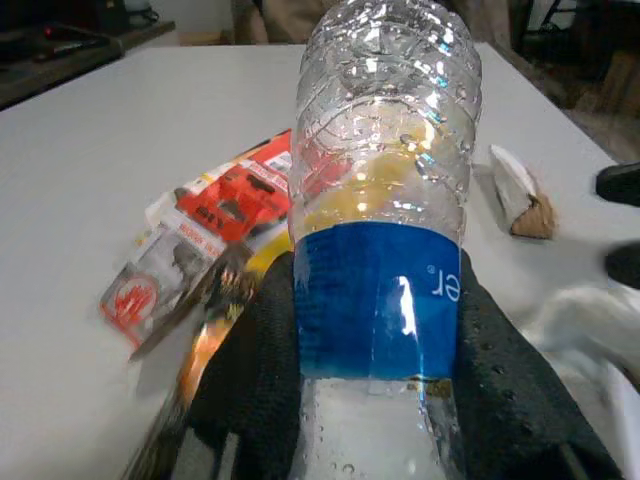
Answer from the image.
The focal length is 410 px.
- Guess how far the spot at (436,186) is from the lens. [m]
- 0.078 m
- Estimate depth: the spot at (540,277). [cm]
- 22.9 cm
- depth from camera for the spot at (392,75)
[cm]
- 9.0 cm
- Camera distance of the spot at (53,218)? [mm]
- 295 mm
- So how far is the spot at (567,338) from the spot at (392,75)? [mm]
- 166 mm
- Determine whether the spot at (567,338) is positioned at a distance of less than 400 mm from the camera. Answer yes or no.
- yes
